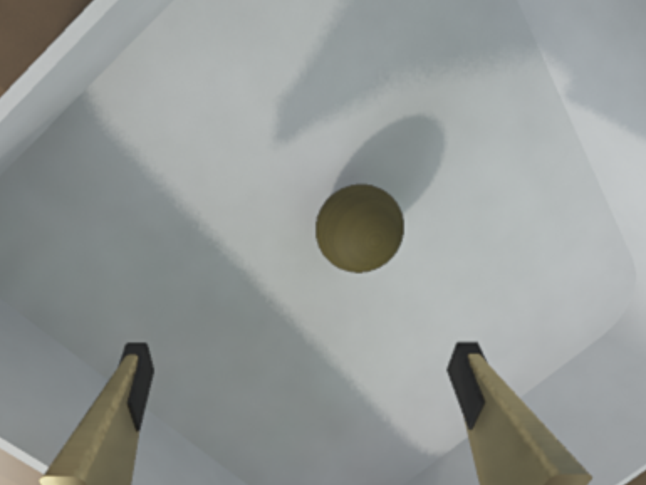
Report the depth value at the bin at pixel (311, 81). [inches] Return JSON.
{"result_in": 8.5}
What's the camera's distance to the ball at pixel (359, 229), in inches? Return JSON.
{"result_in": 7.9}
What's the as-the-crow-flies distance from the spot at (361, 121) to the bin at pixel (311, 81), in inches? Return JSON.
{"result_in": 1.1}
